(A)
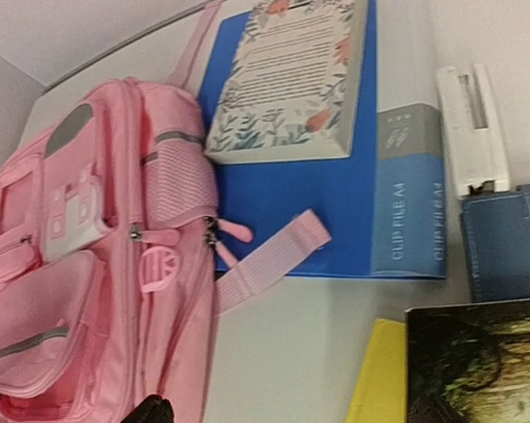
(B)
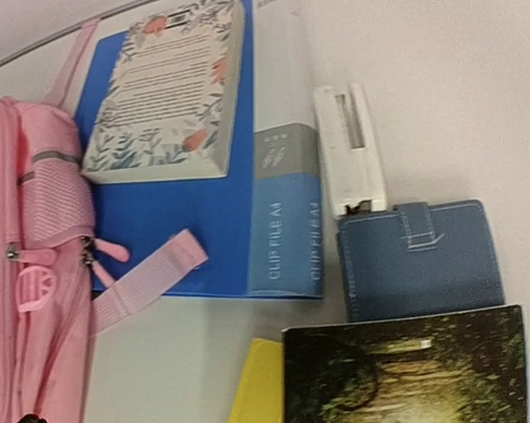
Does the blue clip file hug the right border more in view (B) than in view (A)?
no
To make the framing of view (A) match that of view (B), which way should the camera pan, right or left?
right
